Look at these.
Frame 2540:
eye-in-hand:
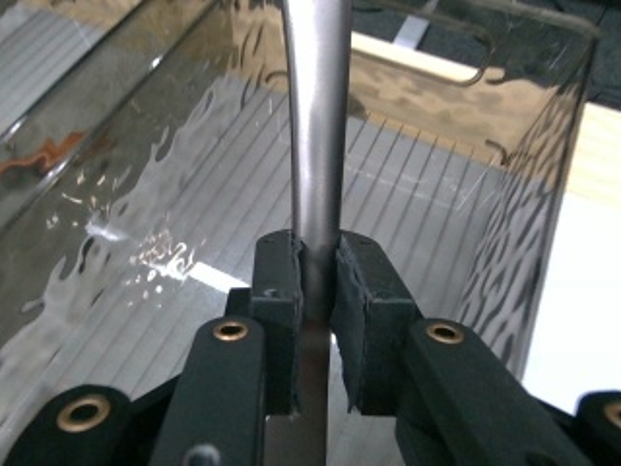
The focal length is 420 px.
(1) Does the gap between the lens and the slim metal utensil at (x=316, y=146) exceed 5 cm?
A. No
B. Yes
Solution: B. Yes
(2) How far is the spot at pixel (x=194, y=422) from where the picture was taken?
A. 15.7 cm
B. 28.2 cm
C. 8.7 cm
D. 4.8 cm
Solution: D. 4.8 cm
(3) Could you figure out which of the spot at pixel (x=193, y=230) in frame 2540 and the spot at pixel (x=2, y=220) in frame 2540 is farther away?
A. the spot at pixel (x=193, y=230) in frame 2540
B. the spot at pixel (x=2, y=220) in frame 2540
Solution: A. the spot at pixel (x=193, y=230) in frame 2540
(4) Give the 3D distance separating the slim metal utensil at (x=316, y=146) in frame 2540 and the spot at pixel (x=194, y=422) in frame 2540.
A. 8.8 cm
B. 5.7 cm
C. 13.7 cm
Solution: B. 5.7 cm
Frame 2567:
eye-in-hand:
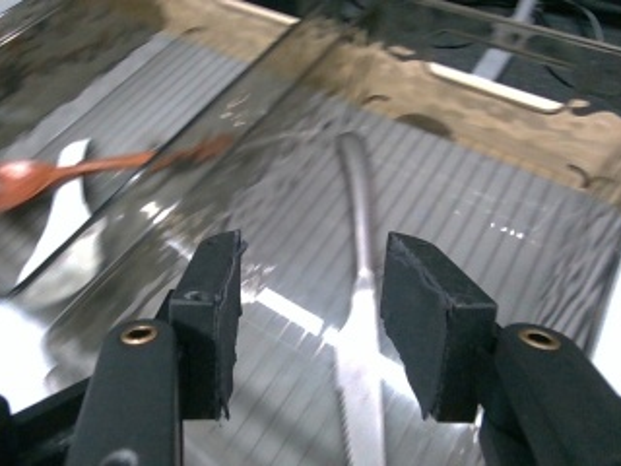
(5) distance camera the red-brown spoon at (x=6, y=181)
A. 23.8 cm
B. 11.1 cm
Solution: A. 23.8 cm
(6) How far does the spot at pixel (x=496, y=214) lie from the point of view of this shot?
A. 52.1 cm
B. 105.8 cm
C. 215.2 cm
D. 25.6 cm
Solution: D. 25.6 cm
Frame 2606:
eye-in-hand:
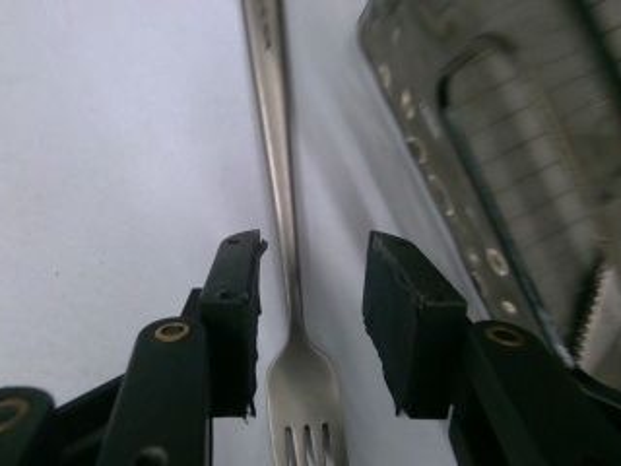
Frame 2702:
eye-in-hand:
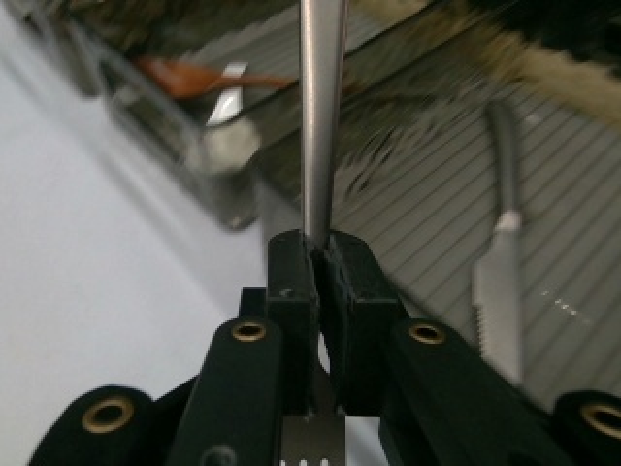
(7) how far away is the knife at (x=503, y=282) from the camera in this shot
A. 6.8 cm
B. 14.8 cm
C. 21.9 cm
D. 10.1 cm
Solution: C. 21.9 cm
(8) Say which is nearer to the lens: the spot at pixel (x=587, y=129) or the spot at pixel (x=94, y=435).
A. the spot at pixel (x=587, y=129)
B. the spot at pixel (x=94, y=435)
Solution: B. the spot at pixel (x=94, y=435)
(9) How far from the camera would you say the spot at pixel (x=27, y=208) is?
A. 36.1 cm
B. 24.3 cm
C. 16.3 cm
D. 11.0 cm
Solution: B. 24.3 cm
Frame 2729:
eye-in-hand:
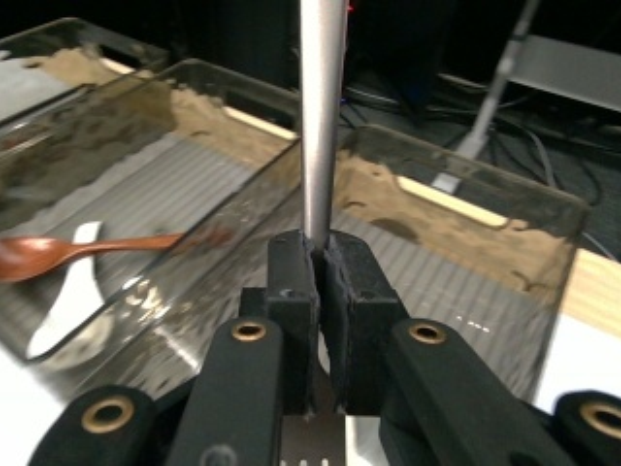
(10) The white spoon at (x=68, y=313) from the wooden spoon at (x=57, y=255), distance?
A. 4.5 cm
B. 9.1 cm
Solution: A. 4.5 cm
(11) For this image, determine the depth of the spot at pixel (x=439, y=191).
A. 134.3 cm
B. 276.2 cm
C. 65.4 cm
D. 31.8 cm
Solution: D. 31.8 cm
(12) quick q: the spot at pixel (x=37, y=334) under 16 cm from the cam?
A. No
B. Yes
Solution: A. No
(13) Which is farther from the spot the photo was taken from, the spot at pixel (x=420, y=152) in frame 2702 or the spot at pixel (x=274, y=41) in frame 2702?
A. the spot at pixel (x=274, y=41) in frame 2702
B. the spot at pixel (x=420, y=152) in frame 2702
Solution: A. the spot at pixel (x=274, y=41) in frame 2702
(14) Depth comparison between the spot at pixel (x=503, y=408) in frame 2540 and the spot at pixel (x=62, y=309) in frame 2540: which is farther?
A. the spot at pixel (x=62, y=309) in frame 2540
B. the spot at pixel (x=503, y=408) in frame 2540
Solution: A. the spot at pixel (x=62, y=309) in frame 2540
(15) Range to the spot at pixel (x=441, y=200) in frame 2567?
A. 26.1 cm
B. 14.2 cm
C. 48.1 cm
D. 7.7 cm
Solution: A. 26.1 cm
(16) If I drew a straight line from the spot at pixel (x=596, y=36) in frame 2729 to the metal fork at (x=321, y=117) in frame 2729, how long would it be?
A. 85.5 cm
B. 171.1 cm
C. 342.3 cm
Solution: B. 171.1 cm
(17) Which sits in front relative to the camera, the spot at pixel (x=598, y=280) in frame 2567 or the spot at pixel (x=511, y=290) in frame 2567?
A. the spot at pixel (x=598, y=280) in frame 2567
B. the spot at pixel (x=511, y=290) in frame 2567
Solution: A. the spot at pixel (x=598, y=280) in frame 2567
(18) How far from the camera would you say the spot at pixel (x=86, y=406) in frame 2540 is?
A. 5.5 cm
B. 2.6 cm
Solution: A. 5.5 cm
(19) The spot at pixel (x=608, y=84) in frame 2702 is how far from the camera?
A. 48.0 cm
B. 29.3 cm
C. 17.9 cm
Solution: B. 29.3 cm
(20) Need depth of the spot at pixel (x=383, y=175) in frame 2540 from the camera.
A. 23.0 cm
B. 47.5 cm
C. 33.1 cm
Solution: A. 23.0 cm
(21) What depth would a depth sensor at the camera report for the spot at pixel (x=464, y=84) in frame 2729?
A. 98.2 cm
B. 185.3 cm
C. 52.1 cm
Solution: B. 185.3 cm
